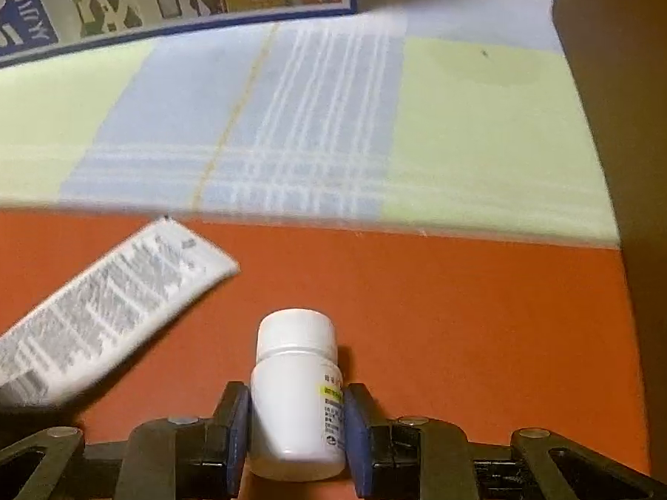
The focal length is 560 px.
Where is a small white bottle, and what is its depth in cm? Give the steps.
Position in the image: (295, 379)
Edge pixels: (298, 309), (298, 481)
Apparent size = 481 - 309 = 172 px
Physical size ≈ 4.4 cm
Distance from the camera = focal length · physical size / apparent size = 560 · 4.4 / 172 = 14.3 cm
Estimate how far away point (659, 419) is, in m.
0.140
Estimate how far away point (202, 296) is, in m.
0.202
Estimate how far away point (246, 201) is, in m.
0.222
